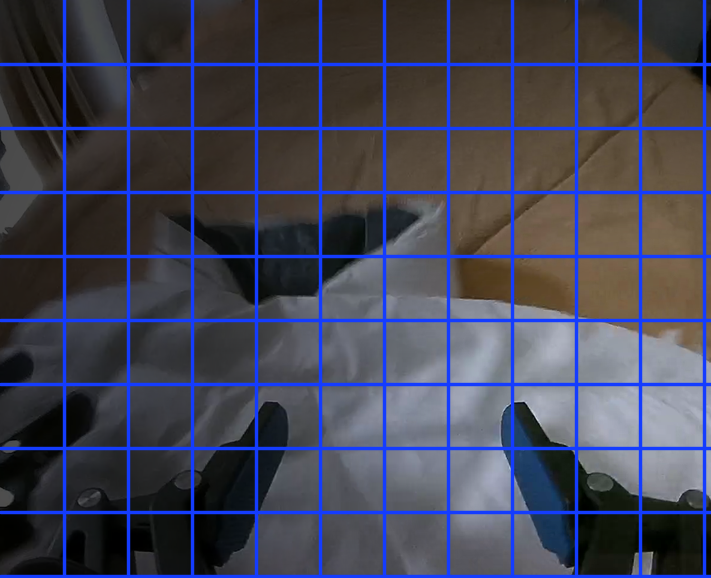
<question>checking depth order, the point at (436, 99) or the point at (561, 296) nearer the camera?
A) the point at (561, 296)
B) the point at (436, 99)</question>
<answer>A</answer>
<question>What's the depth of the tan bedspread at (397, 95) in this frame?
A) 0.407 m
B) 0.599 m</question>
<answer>A</answer>
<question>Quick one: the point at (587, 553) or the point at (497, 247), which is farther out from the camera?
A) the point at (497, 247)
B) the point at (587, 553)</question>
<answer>A</answer>
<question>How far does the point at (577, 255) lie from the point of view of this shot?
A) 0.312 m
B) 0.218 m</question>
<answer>B</answer>
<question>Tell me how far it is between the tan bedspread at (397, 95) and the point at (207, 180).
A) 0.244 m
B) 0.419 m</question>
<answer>A</answer>
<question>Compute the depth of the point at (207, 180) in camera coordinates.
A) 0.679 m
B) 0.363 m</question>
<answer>B</answer>
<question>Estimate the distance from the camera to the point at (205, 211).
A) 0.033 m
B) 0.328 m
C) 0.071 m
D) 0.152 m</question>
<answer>B</answer>
